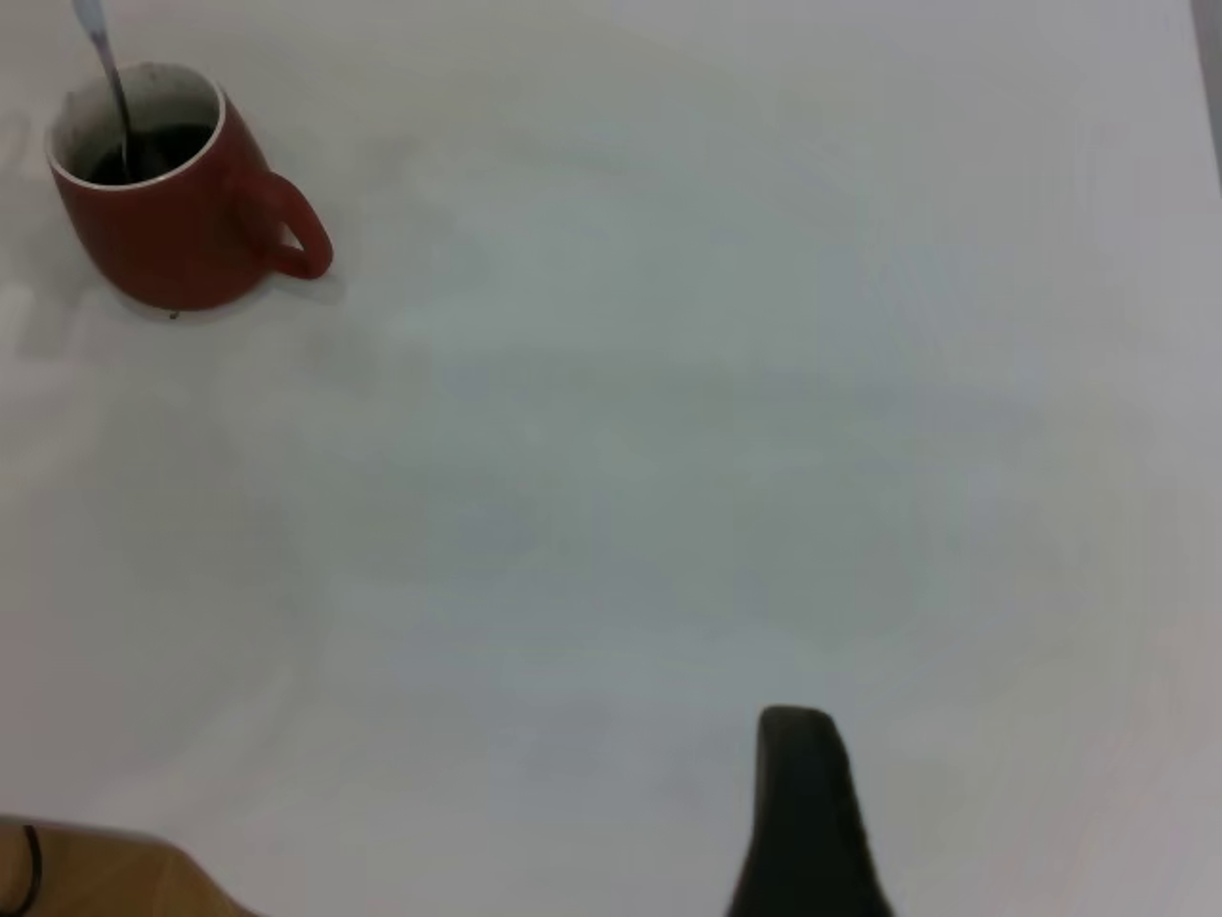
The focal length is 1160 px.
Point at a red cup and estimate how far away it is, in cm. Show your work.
Pixel: (174, 220)
Endpoints: (83, 244), (260, 150)
Apparent size = sqrt((260 - 83)**2 + (244 - 150)**2) = 200 px
True size ~ 9.4 cm
Distance = focal length * true size / apparent size = 1160 * 9.4 / 200 = 54.5 cm
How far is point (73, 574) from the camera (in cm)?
50.7
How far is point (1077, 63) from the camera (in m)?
0.647
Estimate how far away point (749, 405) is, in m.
0.544
